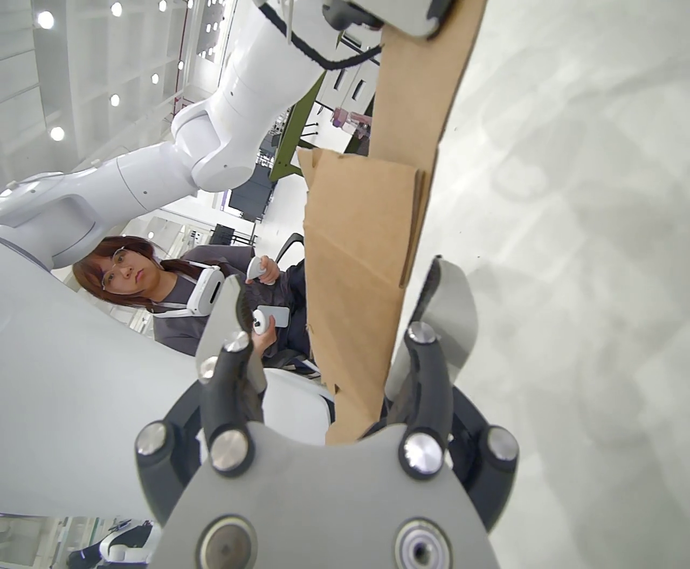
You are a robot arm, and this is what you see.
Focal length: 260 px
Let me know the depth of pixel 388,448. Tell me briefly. In this image, the depth of pixel 388,448 is roughly 2.3in.
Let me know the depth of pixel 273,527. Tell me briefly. In this image, the depth of pixel 273,527 is roughly 1.8in.
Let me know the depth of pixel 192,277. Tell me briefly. In this image, the depth of pixel 192,277 is roughly 33.7in.
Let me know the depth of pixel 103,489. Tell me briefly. In this image, the depth of pixel 103,489 is roughly 9.8in.
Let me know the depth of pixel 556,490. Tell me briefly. In this image, the depth of pixel 556,490 is roughly 6.2in.
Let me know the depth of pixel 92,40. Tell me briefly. In this image, the depth of pixel 92,40 is roughly 127.6in.
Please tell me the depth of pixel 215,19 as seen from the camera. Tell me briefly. Pixel 215,19 has a depth from the camera of 186.1in.
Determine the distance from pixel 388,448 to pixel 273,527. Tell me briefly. Measured in 3D, the distance from pixel 388,448 to pixel 273,527 is 1.1in.
